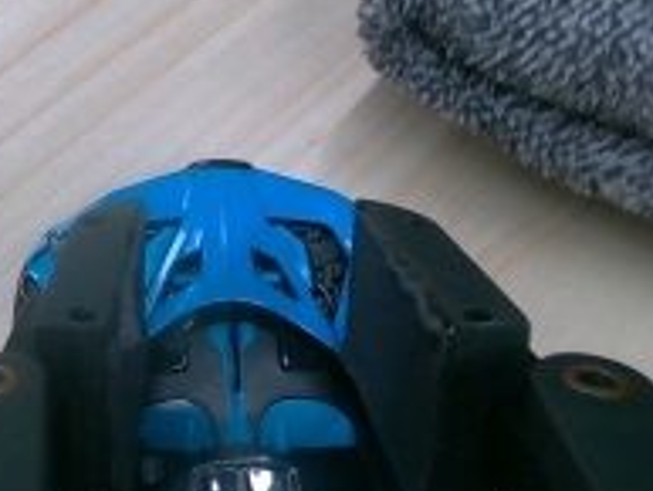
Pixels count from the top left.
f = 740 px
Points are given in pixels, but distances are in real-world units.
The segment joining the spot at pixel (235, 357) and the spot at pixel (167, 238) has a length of 1.8 centimetres.
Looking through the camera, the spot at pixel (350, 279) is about 9.3 centimetres away.
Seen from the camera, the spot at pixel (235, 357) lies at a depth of 8.4 centimetres.
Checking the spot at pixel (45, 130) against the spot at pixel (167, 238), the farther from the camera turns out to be the spot at pixel (45, 130).
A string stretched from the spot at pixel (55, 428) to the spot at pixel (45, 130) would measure 9.4 centimetres.
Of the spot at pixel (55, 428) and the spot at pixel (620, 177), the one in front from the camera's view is the spot at pixel (55, 428).
